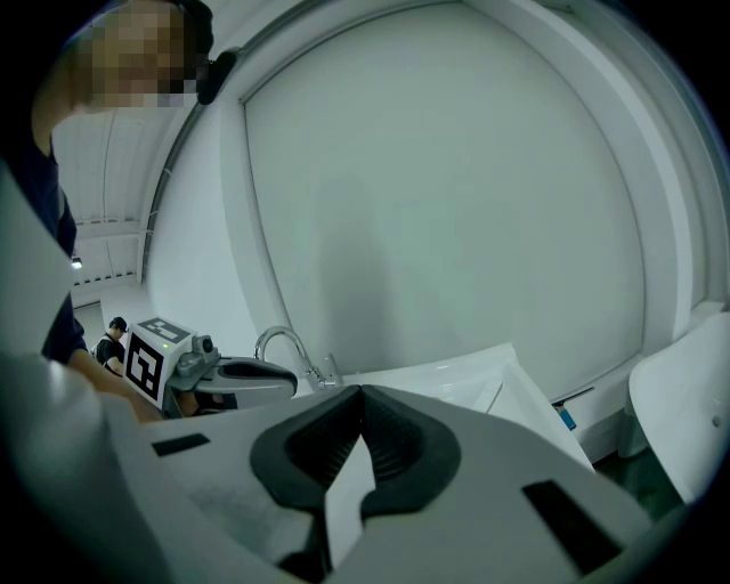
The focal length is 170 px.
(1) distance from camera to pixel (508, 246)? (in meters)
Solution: Approx. 0.407 meters.
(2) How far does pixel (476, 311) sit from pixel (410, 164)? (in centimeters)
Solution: Approx. 49.5 centimeters.
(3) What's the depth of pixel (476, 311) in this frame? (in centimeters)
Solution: Approx. 46.8 centimeters.
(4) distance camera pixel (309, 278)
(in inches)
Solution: Approx. 24.9 inches.
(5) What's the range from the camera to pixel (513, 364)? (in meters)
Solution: Approx. 0.299 meters.
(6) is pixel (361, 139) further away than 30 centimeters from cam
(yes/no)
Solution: Yes.
